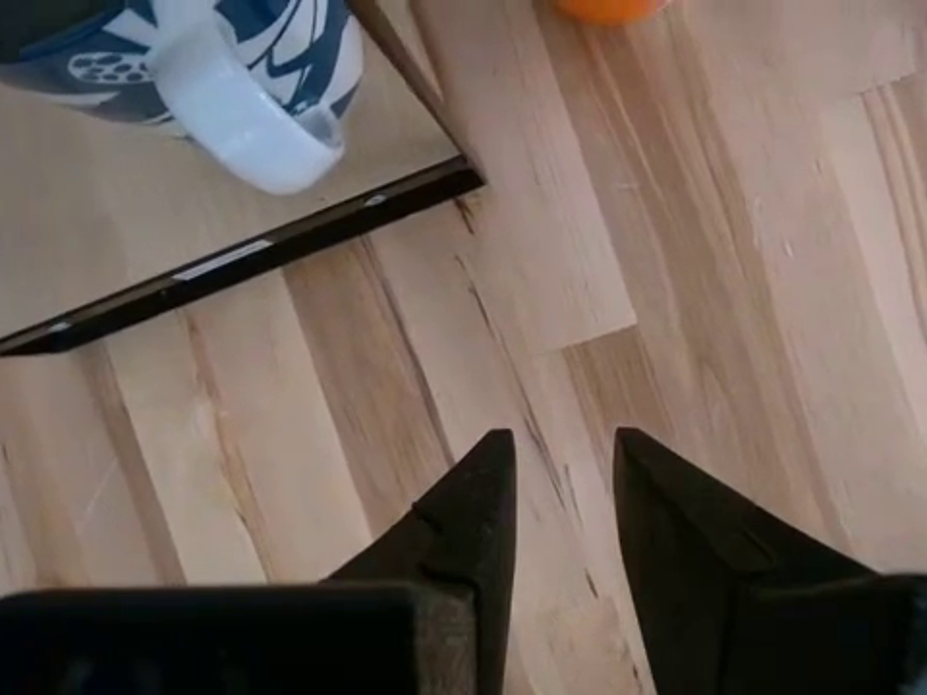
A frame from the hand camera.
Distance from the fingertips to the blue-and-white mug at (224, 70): 95 millimetres.
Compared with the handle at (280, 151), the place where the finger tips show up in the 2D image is lower.
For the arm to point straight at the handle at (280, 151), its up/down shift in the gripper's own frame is 49 millimetres up.
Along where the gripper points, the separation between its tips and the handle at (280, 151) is 36 millimetres.
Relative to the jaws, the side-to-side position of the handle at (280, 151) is 57 millimetres to the left.
